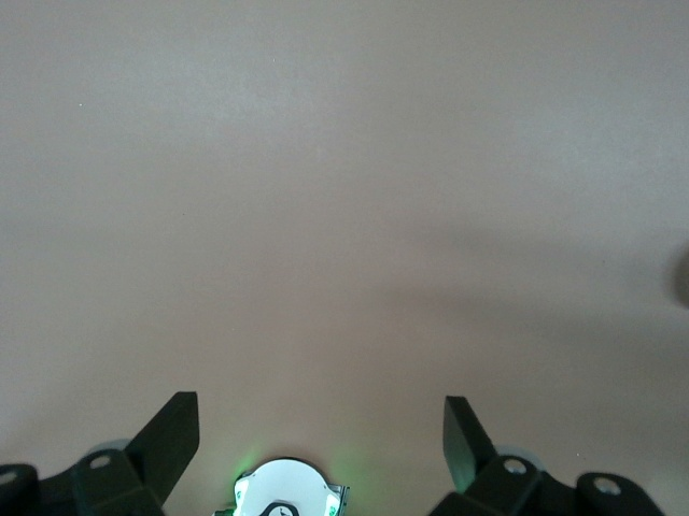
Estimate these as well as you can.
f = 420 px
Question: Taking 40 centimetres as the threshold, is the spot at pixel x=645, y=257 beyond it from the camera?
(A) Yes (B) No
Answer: A

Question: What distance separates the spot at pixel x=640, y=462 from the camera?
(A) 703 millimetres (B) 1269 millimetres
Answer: A

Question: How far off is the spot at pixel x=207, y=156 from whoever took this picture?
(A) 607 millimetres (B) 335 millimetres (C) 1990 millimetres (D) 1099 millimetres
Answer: A

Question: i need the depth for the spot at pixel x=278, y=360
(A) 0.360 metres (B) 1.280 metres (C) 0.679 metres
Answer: C

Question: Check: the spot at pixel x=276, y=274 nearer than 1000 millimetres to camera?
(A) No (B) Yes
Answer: B

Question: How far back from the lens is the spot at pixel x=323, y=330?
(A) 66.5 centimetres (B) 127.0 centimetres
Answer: A

